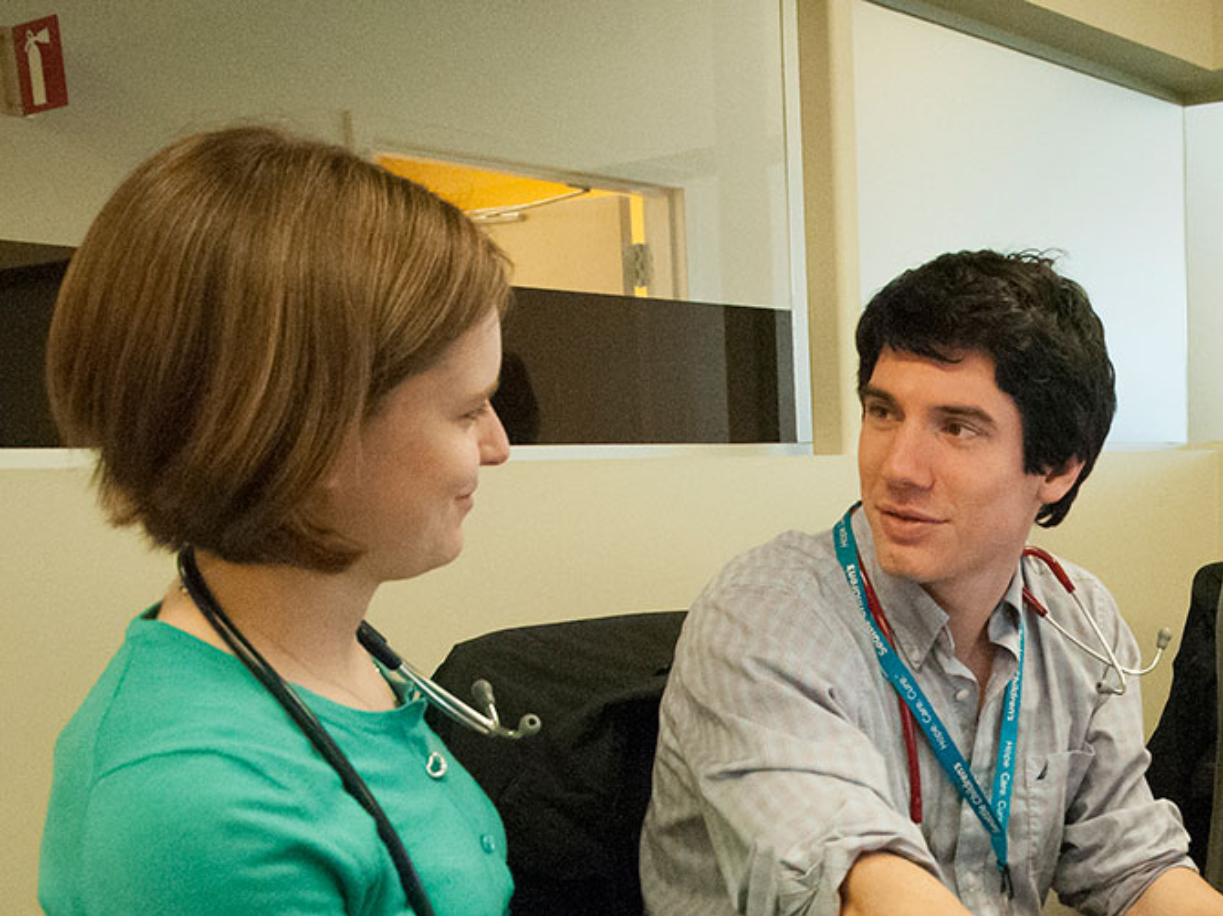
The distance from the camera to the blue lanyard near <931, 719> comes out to 1.88 meters.
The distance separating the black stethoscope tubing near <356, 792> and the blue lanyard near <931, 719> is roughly 0.61 meters.
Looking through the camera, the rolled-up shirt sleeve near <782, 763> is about 1.72 meters away.
